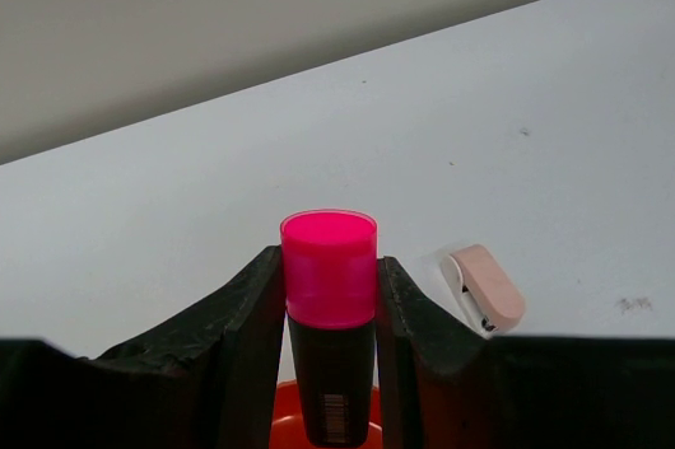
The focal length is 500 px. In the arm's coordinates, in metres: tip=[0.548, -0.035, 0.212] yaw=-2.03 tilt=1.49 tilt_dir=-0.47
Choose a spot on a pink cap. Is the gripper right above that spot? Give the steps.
Pink cap: at (327, 267)
Spot straight below the gripper: (329, 266)
Error right in the image ≈ -0.001 m
Error up in the image ≈ -0.008 m
Image right, in the arm's axes = (cos(yaw), sin(yaw)) = (cos(-2.03), sin(-2.03)) = (-0.443, -0.896)
Image up, in the arm's axes = (-sin(yaw), cos(yaw)) = (0.896, -0.443)
Move = error right × image right + error up × image up = -0.001 × (-0.443, -0.896) + (-0.008) × (0.896, -0.443) = (-0.007, 0.004) m
New position = tip + move = (0.548, -0.035) + (-0.007, 0.004) = (0.541, -0.031) m
Length of the move = √((-0.007)² + 0.004²) = 0.008 m
Lined up (within 0.02 m)? 0.008 < 0.02, so yes
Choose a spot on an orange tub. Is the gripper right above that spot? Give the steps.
Orange tub: at (284, 408)
Spot straight below the gripper: (329, 266)
Error right in the image ≈ -0.014 m
Error up in the image ≈ -0.021 m
Image right, in the arm's axes = (cos(yaw), sin(yaw)) = (cos(-2.03), sin(-2.03)) = (-0.443, -0.896)
Image up, in the arm's axes = (-sin(yaw), cos(yaw)) = (0.896, -0.443)
Move = error right × image right + error up × image up = -0.014 × (-0.443, -0.896) + (-0.021) × (0.896, -0.443) = (-0.013, 0.022) m
New position = tip + move = (0.548, -0.035) + (-0.013, 0.022) = (0.535, -0.013) m
Length of the move = √((-0.013)² + 0.022²) = 0.026 m
Lined up (within 0.02 m)? 0.026 ≥ 0.02, so no
